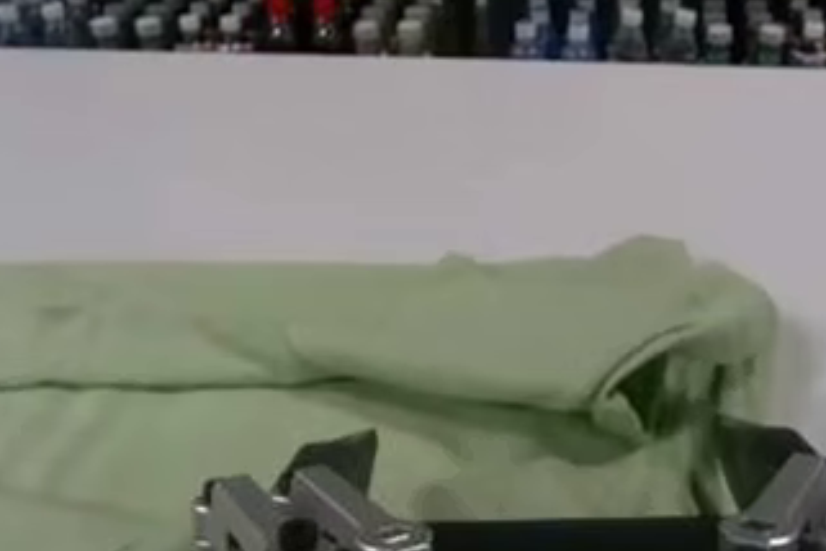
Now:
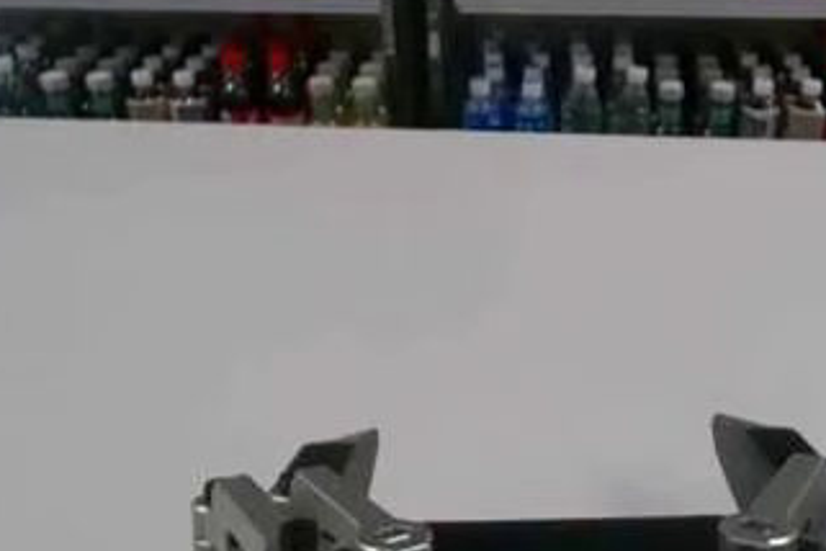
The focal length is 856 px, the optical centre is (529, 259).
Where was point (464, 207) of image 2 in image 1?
[524, 134]
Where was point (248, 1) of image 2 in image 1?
out of view
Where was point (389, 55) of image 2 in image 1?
[436, 4]
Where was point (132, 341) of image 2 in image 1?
[207, 257]
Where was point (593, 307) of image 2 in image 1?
[657, 229]
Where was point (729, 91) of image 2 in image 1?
[778, 35]
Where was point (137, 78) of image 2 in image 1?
[185, 23]
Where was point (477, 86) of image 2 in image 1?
[522, 29]
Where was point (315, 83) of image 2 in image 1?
[360, 28]
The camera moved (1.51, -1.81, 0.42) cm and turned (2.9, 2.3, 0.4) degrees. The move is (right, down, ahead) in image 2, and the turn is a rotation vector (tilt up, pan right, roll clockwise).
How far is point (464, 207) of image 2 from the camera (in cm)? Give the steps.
Same point in image 1: (524, 134)
Lens distortion: small
Without the rotation = (524, 134) rotated by (-2.9, -2.3, -0.4) degrees = (489, 178)
Disparity in y = 178 - 207 = -29 px
Pixels from centre = 178 - 259 = -81 px
Depth = (focal length · move down - pixels from centre · move ahead) / disparity = (856 · (-1.81) - (-81) · 0.42) / (-29) = (-1549.36 - (-34.02)) / (-29) = -1515.34 / (-29) = 52.3 cm
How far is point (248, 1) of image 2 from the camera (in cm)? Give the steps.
Same point in image 1: out of view, so can't triangulate
Estimated depth ≈ 125.4 cm
